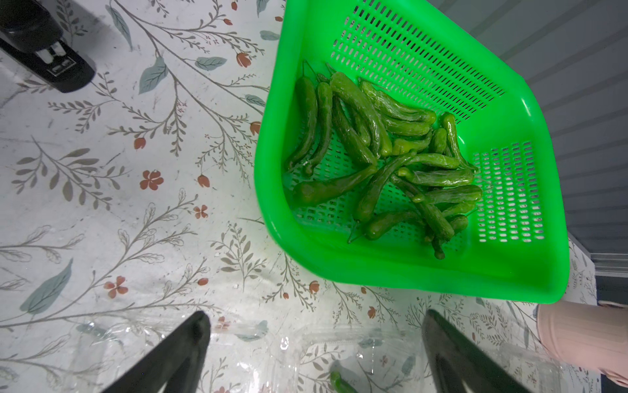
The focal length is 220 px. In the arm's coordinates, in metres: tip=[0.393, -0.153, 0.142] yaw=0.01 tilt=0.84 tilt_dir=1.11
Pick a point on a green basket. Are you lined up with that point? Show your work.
Green basket: pixel (393, 43)
Where the gripper would land, going straight down: (253, 287)
Offset right in the image ~ 0.127 m
Offset up in the image ~ 0.247 m
Image right, in the arm's axes = (cos(yaw), sin(yaw)) = (cos(0.01), sin(0.01)) = (1.000, 0.010)
Image up, in the arm's axes = (-sin(yaw), cos(yaw)) = (-0.010, 1.000)
Move = offset right * image right + offset up * image up = 0.127 * (1.000, 0.010) + 0.247 * (-0.010, 1.000) = (0.125, 0.248) m
New position = tip + move = (0.393, -0.153) + (0.125, 0.248) = (0.518, 0.095) m
Distance to move = sqrt(0.125**2 + 0.248**2) = 0.278 m
Lined up (within 0.02 m)? 0.278 >= 0.02, so no
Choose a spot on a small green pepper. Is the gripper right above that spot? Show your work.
Small green pepper: pixel (310, 193)
Where the gripper would land, going straight down: (253, 287)
Offset right in the image ~ 0.045 m
Offset up in the image ~ 0.082 m
Image right, in the arm's axes = (cos(yaw), sin(yaw)) = (cos(0.01), sin(0.01)) = (1.000, 0.010)
Image up, in the arm's axes = (-sin(yaw), cos(yaw)) = (-0.010, 1.000)
Move = offset right * image right + offset up * image up = 0.045 * (1.000, 0.010) + 0.082 * (-0.010, 1.000) = (0.044, 0.082) m
New position = tip + move = (0.393, -0.153) + (0.044, 0.082) = (0.437, -0.071) m
Distance to move = sqrt(0.044**2 + 0.082**2) = 0.093 m
Lined up (within 0.02 m)? 0.093 >= 0.02, so no
